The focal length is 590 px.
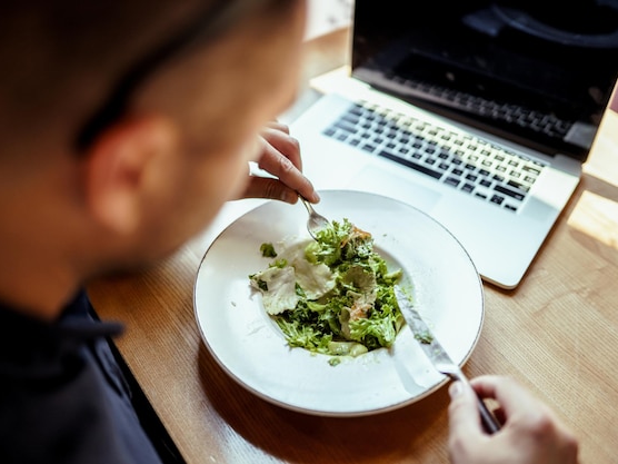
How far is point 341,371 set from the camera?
2.25ft

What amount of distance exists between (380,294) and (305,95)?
0.59 metres

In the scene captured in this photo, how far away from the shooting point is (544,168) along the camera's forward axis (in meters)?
1.05

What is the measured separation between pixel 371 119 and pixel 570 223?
0.42m

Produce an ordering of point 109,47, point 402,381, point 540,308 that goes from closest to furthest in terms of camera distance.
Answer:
point 109,47 → point 402,381 → point 540,308

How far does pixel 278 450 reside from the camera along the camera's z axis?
0.65 metres

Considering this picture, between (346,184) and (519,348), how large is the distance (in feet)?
1.32

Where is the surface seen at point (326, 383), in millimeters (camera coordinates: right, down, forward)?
(20, 173, 670)

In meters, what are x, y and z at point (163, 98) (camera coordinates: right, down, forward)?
(-0.09, -0.08, 0.36)

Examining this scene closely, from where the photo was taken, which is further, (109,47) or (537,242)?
(537,242)

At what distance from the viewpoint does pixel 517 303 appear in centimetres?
82

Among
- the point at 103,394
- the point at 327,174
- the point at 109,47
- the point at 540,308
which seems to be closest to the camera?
the point at 109,47

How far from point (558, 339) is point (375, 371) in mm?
269

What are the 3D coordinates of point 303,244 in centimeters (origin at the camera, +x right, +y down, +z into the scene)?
(-1, 2, 85)

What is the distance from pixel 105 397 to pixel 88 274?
0.16 m

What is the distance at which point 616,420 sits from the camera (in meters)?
0.69

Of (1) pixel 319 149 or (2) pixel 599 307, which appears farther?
(1) pixel 319 149

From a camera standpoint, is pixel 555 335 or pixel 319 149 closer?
pixel 555 335

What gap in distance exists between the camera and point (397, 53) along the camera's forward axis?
118 cm

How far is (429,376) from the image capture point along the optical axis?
664 mm

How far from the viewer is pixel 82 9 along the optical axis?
319mm

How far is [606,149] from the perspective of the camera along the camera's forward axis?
3.65 ft

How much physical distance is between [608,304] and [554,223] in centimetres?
17
